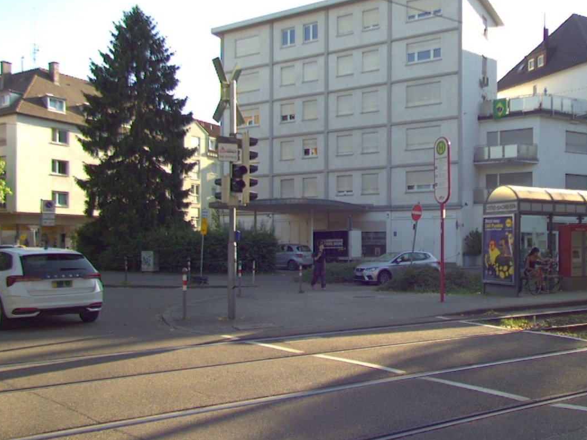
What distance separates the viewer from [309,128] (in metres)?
43.3

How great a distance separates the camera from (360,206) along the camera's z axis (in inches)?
1593

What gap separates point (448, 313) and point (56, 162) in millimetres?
49101

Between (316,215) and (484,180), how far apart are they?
12660 millimetres

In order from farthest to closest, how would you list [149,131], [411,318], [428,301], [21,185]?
1. [21,185]
2. [149,131]
3. [428,301]
4. [411,318]

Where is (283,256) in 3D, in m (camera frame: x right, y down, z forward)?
(-0.53, 2.18, 34.43)

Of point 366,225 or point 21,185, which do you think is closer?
point 366,225

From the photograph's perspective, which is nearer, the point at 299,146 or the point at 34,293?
the point at 34,293

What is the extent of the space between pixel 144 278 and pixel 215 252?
3.54 meters

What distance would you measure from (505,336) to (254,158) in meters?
5.73

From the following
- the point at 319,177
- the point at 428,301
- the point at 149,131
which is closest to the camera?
the point at 428,301

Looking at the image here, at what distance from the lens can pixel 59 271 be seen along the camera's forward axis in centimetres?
1028

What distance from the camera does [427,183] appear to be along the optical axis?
37.6 m

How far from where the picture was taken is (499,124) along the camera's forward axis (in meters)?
38.5

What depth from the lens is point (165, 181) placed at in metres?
32.7

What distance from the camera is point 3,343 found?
30.3 feet

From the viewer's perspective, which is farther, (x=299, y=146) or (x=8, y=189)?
(x=8, y=189)

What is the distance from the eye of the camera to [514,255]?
14.1 metres

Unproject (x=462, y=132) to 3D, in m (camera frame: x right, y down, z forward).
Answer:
(11.23, -5.66, 36.34)

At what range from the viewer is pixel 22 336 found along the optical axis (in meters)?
9.77

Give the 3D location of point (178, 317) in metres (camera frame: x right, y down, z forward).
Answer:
(-2.34, 1.96, 11.77)

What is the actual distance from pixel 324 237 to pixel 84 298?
1079 inches

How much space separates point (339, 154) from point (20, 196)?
92.3 feet
